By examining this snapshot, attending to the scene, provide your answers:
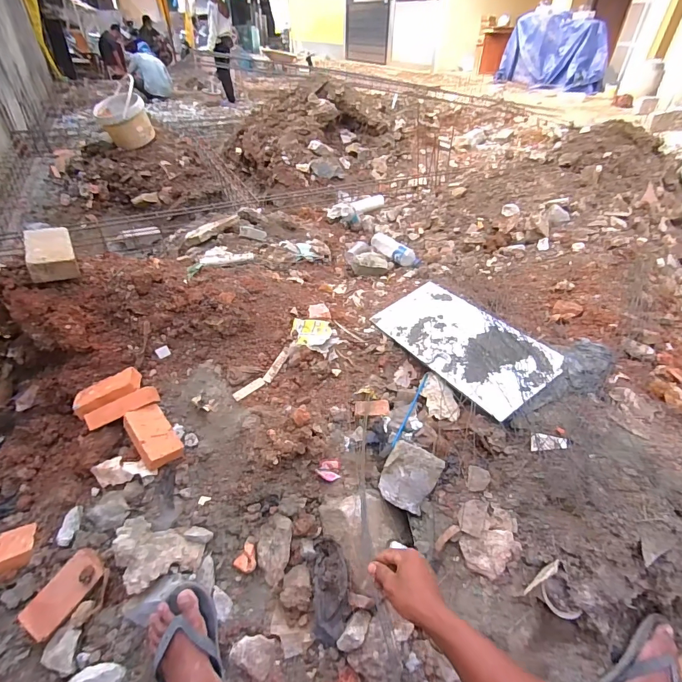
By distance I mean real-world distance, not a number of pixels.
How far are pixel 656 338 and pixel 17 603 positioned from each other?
164.9cm

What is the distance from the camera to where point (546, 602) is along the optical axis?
0.73 meters

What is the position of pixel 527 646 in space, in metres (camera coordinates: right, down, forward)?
(0.362, 0.594, 0.759)

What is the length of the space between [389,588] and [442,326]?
716mm

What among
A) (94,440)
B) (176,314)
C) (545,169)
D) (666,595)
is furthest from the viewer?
(545,169)

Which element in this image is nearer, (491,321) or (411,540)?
(411,540)

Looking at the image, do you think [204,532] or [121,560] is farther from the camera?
[204,532]

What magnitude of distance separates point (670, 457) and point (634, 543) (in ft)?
0.58

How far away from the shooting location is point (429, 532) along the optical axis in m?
0.85

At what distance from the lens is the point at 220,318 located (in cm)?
110.5

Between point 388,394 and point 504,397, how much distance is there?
0.28 m

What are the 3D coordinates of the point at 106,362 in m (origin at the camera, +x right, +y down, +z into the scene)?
(-0.662, 0.060, 1.102)

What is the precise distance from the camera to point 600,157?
175.6cm

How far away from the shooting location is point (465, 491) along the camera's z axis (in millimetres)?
870

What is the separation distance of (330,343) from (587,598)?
2.584ft

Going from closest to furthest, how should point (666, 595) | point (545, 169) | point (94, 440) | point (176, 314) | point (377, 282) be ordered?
point (666, 595) < point (94, 440) < point (176, 314) < point (377, 282) < point (545, 169)

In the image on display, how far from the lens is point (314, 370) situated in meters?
1.06

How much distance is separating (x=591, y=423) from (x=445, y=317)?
458 millimetres

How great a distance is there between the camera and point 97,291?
43.92 inches

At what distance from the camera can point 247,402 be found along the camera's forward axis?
100.7 cm

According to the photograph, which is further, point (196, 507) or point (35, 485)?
point (35, 485)

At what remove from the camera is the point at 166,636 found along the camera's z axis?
706 millimetres

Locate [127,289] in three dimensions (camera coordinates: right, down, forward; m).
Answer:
(-0.618, -0.150, 1.131)
